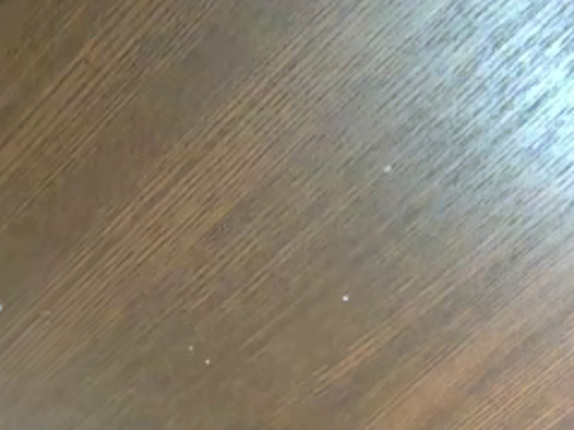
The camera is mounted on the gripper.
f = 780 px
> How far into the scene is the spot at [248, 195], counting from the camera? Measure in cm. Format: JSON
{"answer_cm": 28.4}
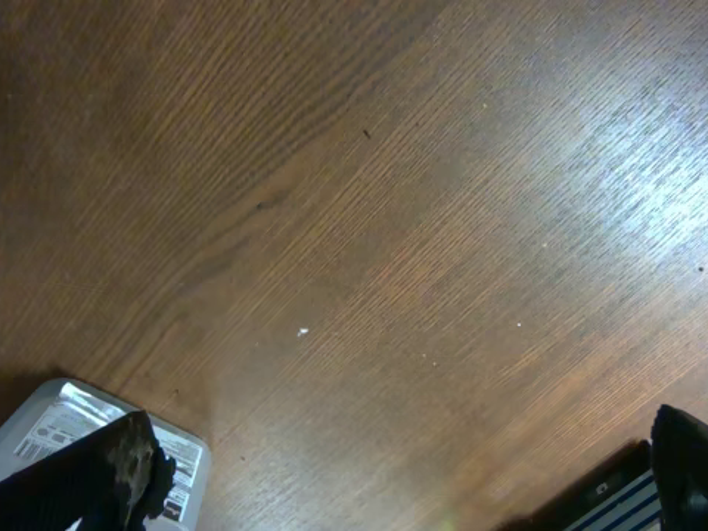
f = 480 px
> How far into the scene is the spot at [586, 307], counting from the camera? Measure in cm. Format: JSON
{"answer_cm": 29.3}
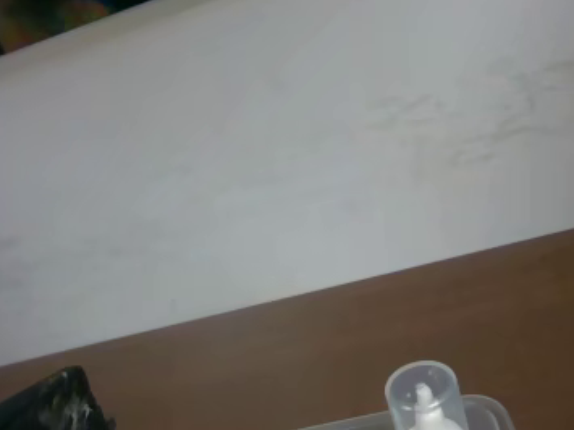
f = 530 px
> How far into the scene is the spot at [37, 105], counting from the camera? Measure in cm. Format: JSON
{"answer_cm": 66.6}
